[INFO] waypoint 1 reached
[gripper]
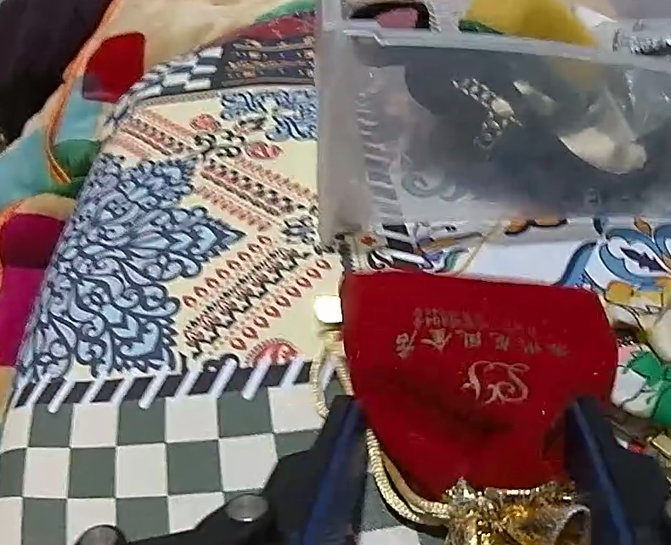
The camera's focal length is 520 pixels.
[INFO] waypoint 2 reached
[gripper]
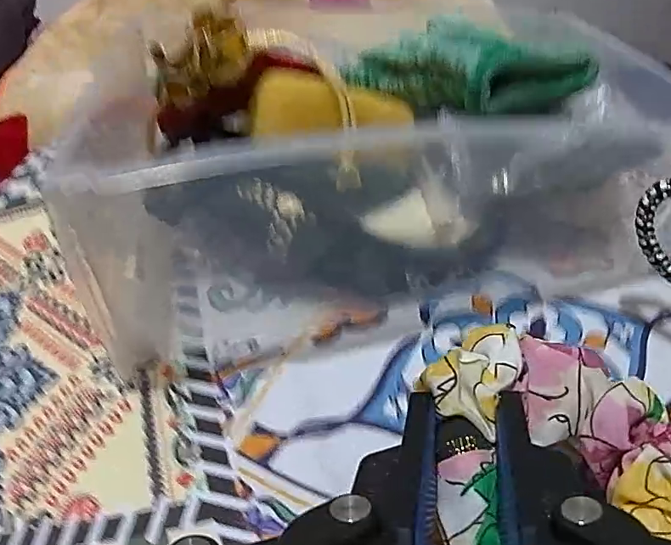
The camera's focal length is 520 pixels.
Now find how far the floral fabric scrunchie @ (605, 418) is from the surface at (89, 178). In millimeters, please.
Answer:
142
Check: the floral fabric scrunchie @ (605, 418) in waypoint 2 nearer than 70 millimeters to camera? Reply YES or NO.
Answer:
NO
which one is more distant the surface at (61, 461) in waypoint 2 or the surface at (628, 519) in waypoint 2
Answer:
surface at (61, 461) in waypoint 2
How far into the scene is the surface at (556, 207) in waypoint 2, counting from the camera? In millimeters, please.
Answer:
166
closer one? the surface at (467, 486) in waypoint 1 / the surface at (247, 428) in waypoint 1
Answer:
surface at (467, 486) in waypoint 1
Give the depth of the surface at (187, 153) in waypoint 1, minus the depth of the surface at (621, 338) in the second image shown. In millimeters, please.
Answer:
51
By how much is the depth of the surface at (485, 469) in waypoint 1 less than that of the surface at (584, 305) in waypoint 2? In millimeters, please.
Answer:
81
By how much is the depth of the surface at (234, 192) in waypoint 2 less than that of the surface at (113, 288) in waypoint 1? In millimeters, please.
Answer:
35
